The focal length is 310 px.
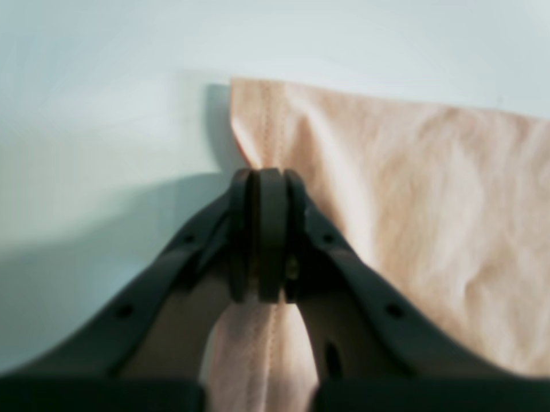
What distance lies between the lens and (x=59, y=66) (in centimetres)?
11.6

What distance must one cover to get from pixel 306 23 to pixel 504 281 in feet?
0.45

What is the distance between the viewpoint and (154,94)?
0.12 meters

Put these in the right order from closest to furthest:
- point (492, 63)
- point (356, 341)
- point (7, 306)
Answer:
point (356, 341), point (7, 306), point (492, 63)

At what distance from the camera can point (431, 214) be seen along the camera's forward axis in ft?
0.42

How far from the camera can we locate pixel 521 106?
0.467 feet

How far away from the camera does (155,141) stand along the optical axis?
0.12 m

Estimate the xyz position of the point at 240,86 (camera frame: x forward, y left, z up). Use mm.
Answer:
(121, 13, 47)

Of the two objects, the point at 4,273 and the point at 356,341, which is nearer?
the point at 356,341

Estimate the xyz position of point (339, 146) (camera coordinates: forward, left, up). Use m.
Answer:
(0.124, -0.025, 0.024)

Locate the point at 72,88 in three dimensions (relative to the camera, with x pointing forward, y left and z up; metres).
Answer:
(0.115, 0.077, 0.044)

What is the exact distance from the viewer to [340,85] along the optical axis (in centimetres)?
13.0

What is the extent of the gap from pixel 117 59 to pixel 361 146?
10.2 centimetres

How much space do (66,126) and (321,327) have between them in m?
0.11

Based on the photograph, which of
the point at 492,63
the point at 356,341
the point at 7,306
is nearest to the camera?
the point at 356,341

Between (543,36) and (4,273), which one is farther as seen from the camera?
(543,36)

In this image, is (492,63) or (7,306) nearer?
(7,306)

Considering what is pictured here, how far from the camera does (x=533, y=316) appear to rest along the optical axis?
0.439 feet

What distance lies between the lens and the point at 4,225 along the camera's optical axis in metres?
0.11

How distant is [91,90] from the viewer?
11.6 centimetres

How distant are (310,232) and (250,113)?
5.8 cm

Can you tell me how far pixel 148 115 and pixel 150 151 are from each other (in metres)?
0.01

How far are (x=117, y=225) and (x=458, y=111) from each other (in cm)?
14.5
